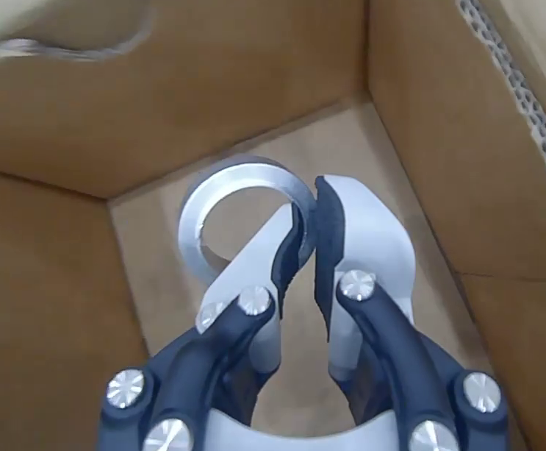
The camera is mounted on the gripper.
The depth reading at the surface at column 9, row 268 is 19.4 cm.
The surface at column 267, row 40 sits 16.6 cm from the camera.
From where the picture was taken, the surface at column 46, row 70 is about 14.3 cm away.
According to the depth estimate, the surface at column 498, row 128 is 9.3 cm from the camera.
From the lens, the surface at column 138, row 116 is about 19.2 cm away.
